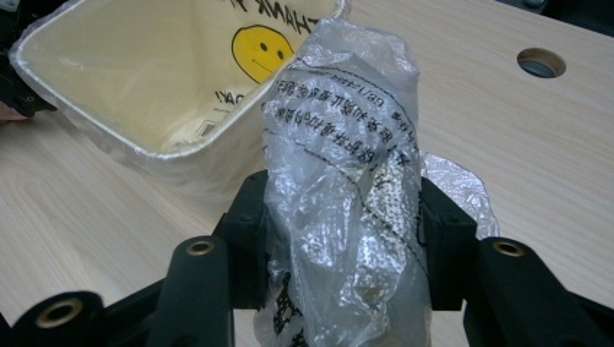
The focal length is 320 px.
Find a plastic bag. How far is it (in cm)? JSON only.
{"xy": [348, 300], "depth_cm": 6.8}
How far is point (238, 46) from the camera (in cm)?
29.1
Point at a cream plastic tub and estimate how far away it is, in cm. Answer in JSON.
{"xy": [152, 68], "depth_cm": 27.0}
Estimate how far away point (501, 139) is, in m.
0.304
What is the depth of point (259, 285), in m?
0.076
